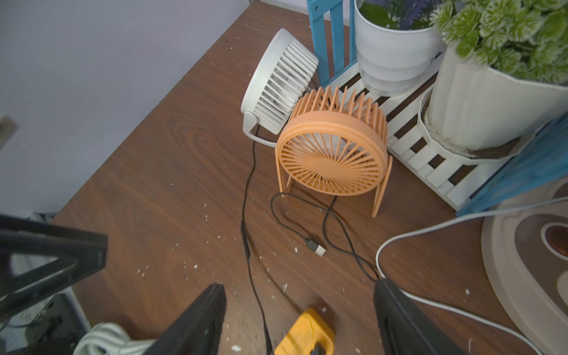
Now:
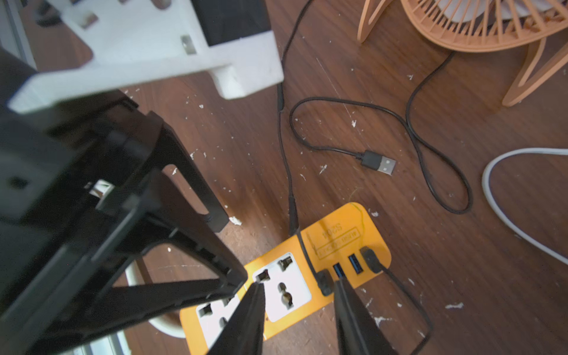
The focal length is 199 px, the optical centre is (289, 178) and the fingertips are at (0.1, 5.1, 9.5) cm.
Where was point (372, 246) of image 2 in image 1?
[320, 341]
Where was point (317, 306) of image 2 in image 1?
out of view
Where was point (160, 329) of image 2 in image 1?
out of view
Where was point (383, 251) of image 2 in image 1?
[327, 342]
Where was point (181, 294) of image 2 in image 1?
out of view
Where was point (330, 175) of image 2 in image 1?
[290, 291]
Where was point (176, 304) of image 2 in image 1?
out of view
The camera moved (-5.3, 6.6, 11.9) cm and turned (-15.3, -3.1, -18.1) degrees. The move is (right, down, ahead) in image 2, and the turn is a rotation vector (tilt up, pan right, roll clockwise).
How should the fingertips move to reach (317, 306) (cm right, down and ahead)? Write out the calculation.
Same point in image 1: out of view, so can't triangulate
Estimated depth ~ 13.6 cm
Right of the camera ~ 1.9 cm
Down from the camera ~ 8.1 cm
From the fingertips = (right, down, depth) - fingertips = (1.9, 8.1, 13.6) - (0.1, 5.1, 9.5) = (1.8, 3.0, 4.1) cm
If I closed now, would that point be between the fingertips? no
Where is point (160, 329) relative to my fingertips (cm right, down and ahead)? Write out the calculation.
Same point in image 1: out of view, so can't triangulate
Estimated depth ~ 17.7 cm
Right of the camera ~ -11.6 cm
Down from the camera ~ 12.5 cm
From the fingertips = (right, down, depth) - fingertips = (-11.6, 12.5, 17.7) - (0.1, 5.1, 9.5) = (-11.7, 7.4, 8.2) cm
If I closed now, would that point be between the fingertips? no
